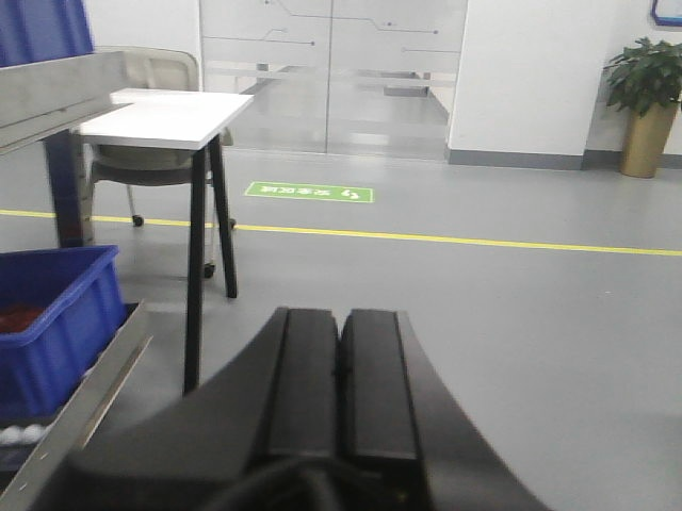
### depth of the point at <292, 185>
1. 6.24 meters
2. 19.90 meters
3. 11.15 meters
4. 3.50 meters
4. 3.50 meters

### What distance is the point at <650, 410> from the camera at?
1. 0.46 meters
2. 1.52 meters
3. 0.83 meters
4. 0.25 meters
2. 1.52 meters

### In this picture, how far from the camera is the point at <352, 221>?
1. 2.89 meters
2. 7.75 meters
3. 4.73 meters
1. 2.89 meters

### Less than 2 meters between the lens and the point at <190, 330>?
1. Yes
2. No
1. Yes

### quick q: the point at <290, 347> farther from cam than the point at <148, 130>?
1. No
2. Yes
1. No

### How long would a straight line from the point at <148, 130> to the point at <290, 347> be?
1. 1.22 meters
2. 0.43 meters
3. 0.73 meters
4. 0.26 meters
1. 1.22 meters

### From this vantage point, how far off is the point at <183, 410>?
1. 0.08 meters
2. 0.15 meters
1. 0.08 meters

